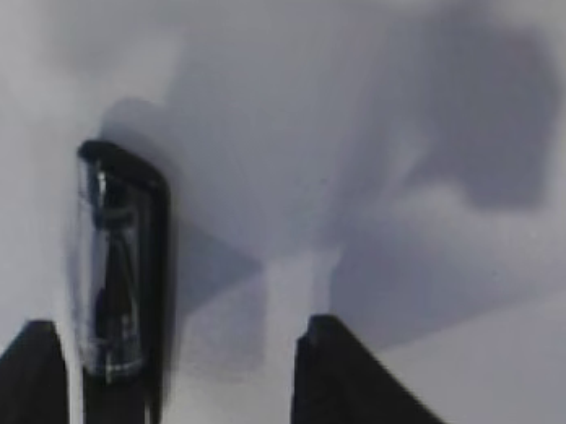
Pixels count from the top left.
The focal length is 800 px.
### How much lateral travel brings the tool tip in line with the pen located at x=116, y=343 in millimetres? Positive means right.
-9

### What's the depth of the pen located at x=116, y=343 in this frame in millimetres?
123

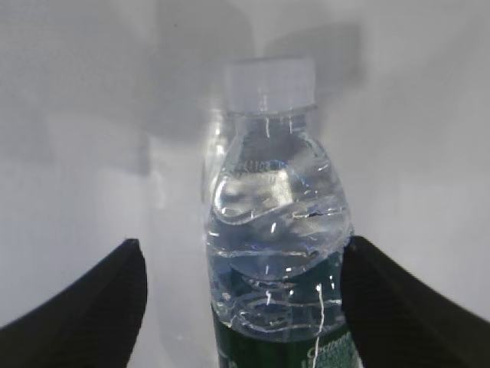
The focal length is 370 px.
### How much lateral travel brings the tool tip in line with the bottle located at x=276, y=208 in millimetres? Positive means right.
12

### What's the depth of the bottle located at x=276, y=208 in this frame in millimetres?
134

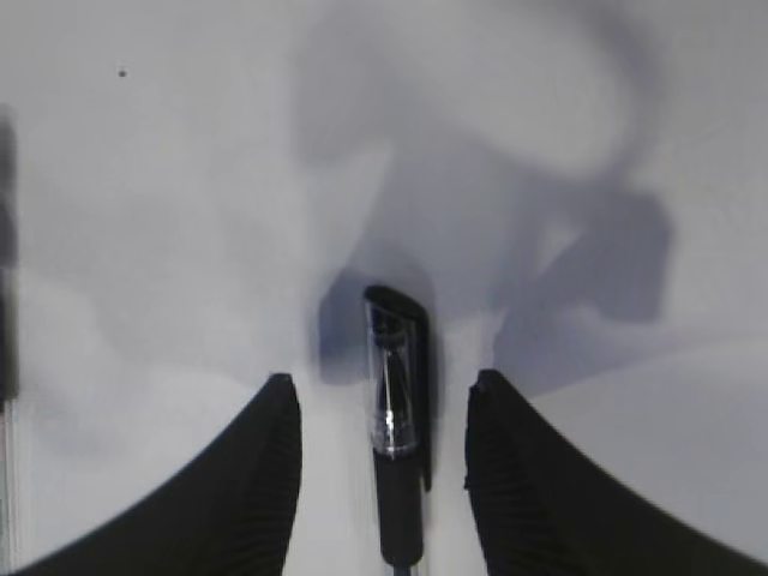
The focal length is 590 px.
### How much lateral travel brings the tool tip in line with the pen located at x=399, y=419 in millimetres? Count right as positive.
4

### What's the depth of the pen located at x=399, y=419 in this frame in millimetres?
125

